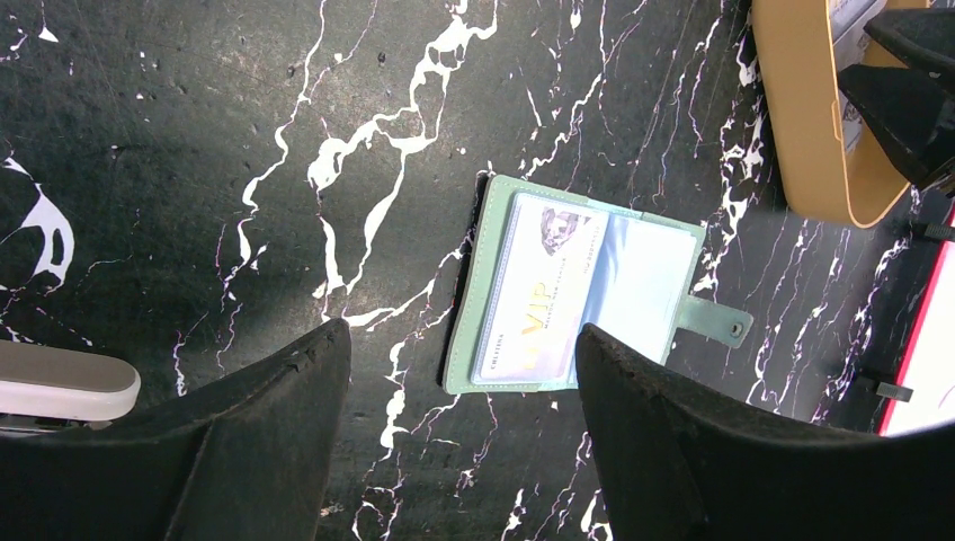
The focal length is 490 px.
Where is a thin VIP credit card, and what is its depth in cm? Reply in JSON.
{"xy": [555, 230], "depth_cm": 23.2}
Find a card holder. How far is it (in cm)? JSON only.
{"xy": [581, 262], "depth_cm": 24.5}
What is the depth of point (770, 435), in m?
0.064
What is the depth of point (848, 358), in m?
0.456
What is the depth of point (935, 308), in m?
0.445
